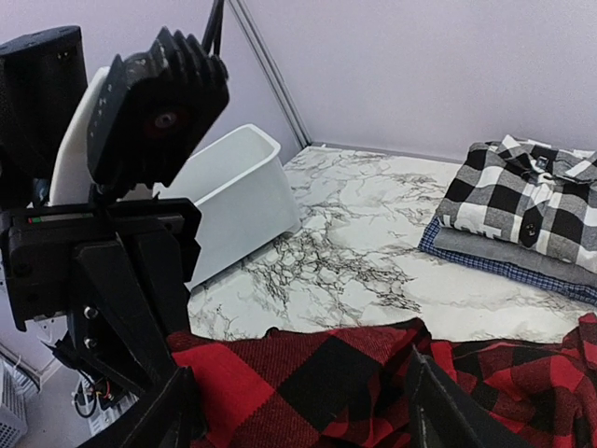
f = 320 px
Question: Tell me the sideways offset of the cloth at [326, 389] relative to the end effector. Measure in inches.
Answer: The off-center distance of the cloth at [326, 389] from the gripper centerline is 0.4in to the right.

